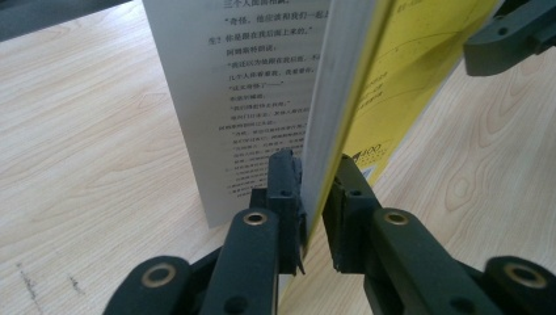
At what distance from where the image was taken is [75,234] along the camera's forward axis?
0.205m

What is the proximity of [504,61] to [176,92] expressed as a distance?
13.7cm

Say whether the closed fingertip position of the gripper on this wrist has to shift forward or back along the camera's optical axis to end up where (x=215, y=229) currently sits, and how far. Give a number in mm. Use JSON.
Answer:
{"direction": "forward", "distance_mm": 105}

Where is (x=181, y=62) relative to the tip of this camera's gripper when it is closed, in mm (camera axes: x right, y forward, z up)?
(-51, 8, 48)

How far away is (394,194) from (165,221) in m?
0.193

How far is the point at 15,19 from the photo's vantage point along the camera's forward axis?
4.222ft

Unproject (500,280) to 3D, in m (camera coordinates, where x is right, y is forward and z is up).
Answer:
(0.039, 0.050, -0.022)

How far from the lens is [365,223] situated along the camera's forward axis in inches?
2.84

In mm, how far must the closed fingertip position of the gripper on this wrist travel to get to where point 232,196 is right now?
94

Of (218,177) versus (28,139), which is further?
(28,139)

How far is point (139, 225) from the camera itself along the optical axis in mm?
214

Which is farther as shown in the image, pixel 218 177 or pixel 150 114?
pixel 150 114

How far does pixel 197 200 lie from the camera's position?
231 millimetres

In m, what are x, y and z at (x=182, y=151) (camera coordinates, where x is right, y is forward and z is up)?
(-0.086, 0.257, 0.005)

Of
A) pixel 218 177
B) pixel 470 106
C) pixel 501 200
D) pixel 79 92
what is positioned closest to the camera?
pixel 218 177

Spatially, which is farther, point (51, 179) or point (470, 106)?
point (470, 106)

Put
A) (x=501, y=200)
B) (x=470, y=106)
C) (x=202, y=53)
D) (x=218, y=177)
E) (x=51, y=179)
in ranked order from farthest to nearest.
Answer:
(x=470, y=106), (x=501, y=200), (x=51, y=179), (x=218, y=177), (x=202, y=53)

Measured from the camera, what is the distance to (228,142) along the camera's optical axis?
16.0 cm

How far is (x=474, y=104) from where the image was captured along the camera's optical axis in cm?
33.5

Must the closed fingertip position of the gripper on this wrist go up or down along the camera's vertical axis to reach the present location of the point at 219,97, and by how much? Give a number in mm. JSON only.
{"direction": "up", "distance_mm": 36}

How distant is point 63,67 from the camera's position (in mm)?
304

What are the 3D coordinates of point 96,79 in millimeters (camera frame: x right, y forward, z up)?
(-192, 298, 83)

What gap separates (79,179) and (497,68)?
0.282m

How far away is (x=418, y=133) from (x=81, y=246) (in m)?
0.317

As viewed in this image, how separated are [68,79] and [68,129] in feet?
0.236

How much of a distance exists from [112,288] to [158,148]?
11.6 cm

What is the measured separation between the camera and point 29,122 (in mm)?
258
